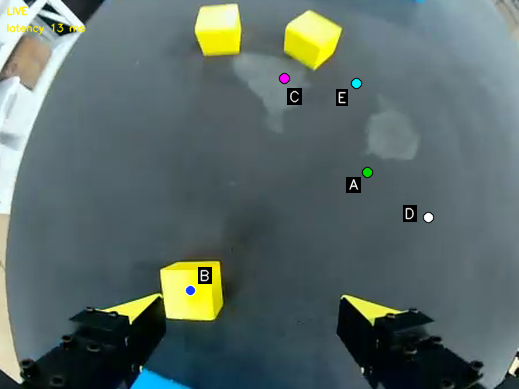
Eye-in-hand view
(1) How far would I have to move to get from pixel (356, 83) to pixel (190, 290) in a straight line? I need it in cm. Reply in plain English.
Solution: Straight-line distance, pixel (356, 83) to pixel (190, 290): 18.8 cm.
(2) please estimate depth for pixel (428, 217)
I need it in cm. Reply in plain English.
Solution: Along the camera's viewing axis, pixel (428, 217) is 15.2 cm out.
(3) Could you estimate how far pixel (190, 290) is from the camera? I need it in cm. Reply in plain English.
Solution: Seen from the camera, pixel (190, 290) lies at a depth of 12.2 cm.
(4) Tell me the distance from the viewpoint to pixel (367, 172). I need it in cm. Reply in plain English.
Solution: The distance from the camera to pixel (367, 172) is 15.7 cm.
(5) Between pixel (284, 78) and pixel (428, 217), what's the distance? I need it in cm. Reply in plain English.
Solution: The distance of pixel (284, 78) from pixel (428, 217) is about 15.3 cm.
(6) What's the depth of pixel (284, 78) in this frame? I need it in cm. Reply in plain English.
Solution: Pixel (284, 78) has a depth from the camera of 16.8 cm.
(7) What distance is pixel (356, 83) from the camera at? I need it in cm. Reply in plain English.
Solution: The z-distance from the camera to pixel (356, 83) is 16.7 cm.
